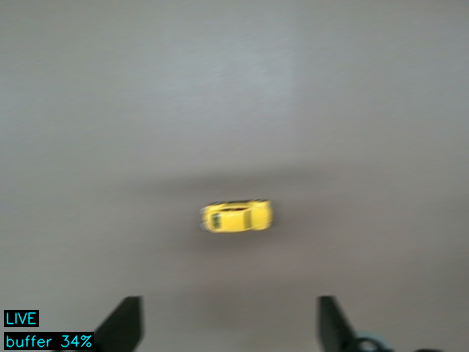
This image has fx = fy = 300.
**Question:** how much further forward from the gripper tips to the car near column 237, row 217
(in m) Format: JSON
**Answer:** {"answer_m": 0.298}

